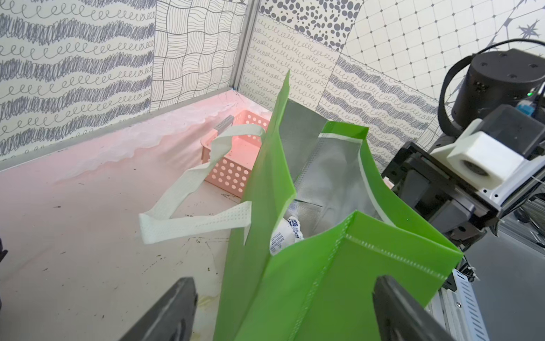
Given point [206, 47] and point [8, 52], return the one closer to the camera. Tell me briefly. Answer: Looking at point [206, 47] and point [8, 52], the camera sits closer to point [8, 52].
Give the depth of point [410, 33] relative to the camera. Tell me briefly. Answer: Seen from the camera, point [410, 33] lies at a depth of 25.4 inches.
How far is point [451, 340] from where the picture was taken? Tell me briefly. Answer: Measured from the camera, point [451, 340] is 2.5 inches away.
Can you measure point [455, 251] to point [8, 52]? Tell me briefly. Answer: Measured in 3D, the distance from point [455, 251] to point [8, 52] is 22.2 inches.
